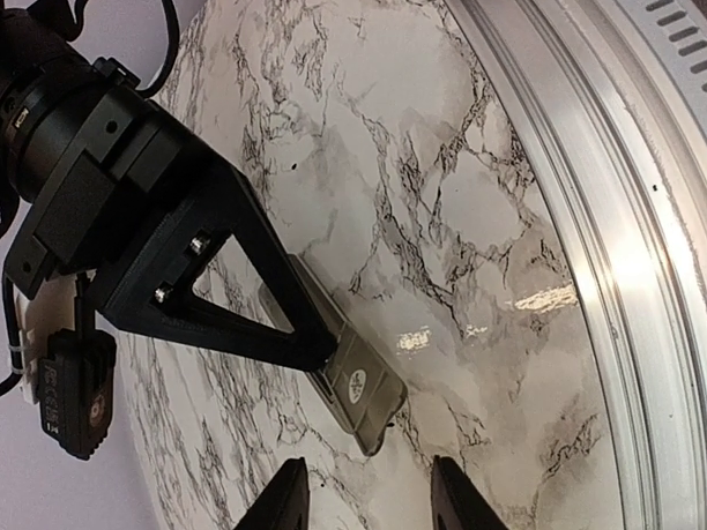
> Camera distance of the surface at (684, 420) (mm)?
122 mm
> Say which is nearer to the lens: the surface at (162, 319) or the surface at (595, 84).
The surface at (162, 319)
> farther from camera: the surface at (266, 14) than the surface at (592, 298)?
Yes
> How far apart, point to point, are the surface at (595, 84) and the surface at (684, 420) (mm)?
167 mm
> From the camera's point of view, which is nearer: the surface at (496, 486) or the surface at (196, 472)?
The surface at (496, 486)
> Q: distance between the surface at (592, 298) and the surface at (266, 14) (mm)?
394 mm
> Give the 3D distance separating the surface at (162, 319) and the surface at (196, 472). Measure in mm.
393 mm
